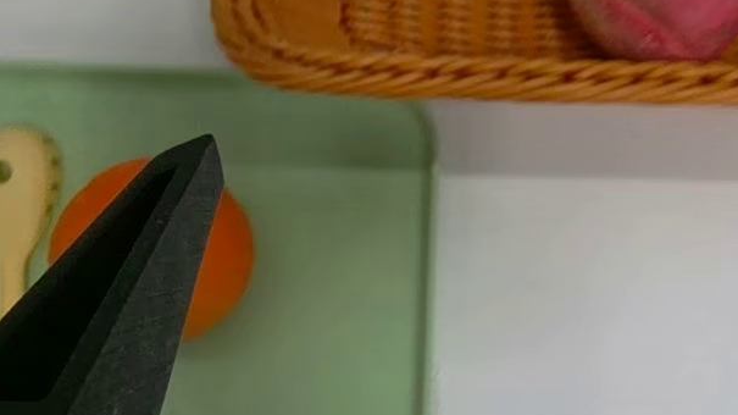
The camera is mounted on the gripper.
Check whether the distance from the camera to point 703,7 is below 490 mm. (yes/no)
yes
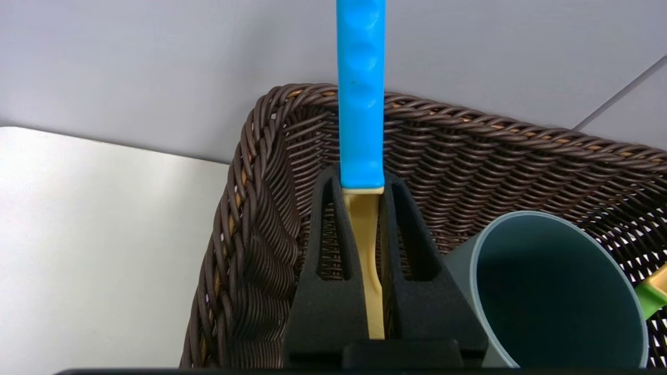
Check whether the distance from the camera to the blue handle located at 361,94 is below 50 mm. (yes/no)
no
